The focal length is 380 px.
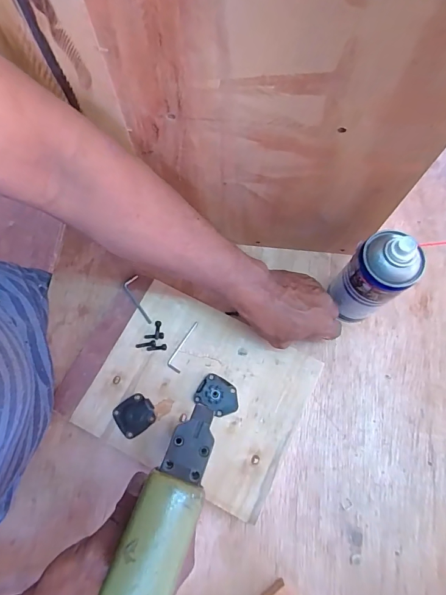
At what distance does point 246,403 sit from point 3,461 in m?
0.261

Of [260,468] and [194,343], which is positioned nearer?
[260,468]

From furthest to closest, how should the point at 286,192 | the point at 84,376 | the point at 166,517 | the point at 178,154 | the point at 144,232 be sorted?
the point at 84,376 → the point at 286,192 → the point at 178,154 → the point at 144,232 → the point at 166,517

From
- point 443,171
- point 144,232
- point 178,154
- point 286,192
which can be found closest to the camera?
point 144,232

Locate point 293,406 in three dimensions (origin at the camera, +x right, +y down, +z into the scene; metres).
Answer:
(0.087, 0.134, 0.463)

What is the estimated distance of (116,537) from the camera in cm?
27.7

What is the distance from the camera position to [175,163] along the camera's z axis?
14.75 inches

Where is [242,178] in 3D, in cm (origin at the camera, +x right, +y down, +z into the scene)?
(2.1, -12.3, 39.1)

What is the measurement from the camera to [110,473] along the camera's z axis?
0.444 metres

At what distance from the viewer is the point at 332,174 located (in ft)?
1.221

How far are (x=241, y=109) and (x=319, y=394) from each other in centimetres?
34.2

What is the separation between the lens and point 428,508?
0.437 metres

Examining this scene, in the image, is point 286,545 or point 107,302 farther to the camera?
point 107,302

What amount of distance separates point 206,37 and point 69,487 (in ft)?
1.530

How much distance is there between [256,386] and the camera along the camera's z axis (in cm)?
47.2

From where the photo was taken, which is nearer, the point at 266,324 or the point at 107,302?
the point at 266,324

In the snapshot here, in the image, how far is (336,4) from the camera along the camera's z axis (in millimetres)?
221

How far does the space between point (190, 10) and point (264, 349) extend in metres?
0.361

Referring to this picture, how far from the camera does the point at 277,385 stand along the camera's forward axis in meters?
0.471

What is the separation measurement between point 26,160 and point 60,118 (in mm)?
38

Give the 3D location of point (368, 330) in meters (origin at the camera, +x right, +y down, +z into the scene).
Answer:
(0.192, 0.044, 0.499)

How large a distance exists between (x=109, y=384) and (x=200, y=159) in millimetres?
291

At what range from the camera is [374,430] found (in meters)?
0.463
